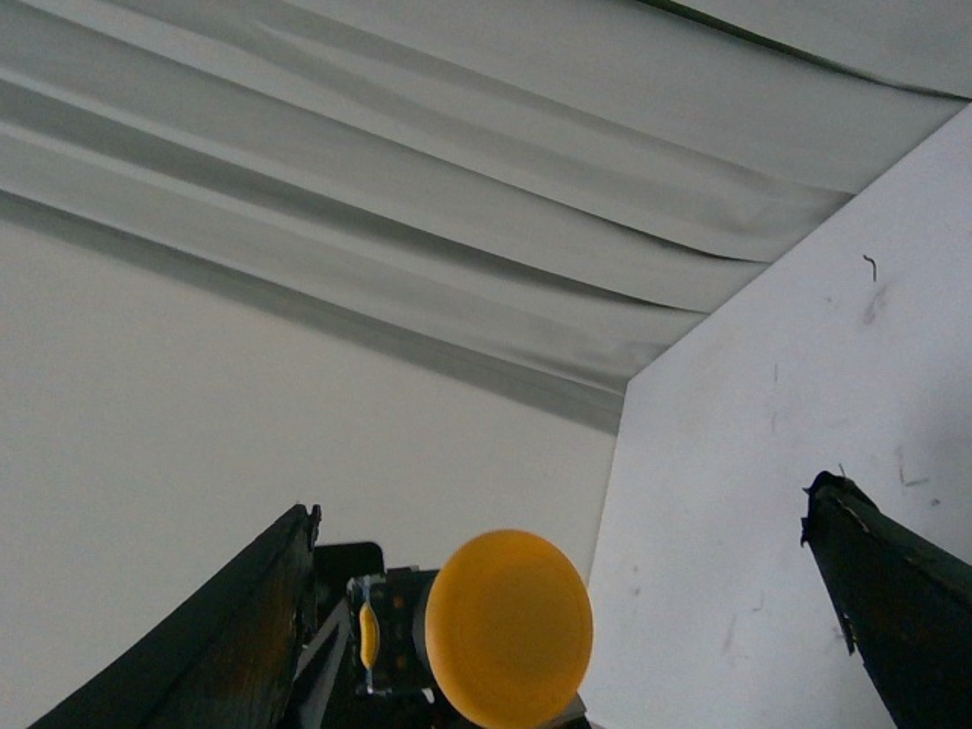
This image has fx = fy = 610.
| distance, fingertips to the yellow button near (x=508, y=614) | 28 mm. |
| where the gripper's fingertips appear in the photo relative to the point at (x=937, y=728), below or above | Above. |
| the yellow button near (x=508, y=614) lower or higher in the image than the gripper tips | Lower. |
